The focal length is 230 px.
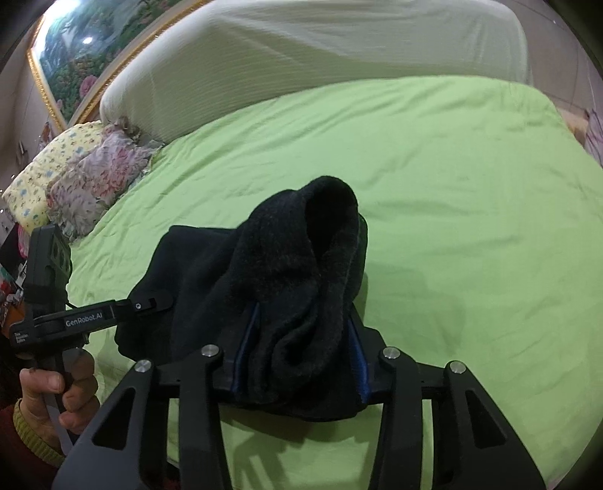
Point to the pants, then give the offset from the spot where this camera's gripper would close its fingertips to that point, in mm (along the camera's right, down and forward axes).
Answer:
(294, 264), offset (-4, -31, -28)

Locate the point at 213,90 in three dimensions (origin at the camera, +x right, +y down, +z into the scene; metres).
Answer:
(-0.217, -0.398, 0.444)

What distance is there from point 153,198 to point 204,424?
0.504m

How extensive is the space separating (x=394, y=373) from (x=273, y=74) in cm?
56.5

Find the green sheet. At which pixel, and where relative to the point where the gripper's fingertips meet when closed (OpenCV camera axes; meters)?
(452, 188), offset (0.147, -0.097, 0.056)

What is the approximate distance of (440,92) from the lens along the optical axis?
0.982 ft

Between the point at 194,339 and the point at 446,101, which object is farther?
the point at 446,101

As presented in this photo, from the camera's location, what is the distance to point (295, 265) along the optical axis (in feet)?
0.331

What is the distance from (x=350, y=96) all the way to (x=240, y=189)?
29.2cm

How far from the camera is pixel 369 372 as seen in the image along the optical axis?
0.227 ft

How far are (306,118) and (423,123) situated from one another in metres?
0.214

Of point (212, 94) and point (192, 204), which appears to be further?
point (212, 94)

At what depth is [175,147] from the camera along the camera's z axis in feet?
1.754

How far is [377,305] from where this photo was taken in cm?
14.9

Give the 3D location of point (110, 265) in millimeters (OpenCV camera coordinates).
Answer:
(-359, 27, 331)

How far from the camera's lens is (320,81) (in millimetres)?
417

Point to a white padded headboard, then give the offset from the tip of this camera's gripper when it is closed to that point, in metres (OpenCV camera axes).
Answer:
[301,56], offset (0.001, -0.455, 0.242)

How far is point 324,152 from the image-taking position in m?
0.309

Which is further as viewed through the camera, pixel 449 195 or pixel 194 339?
pixel 449 195

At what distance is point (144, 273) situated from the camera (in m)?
0.281
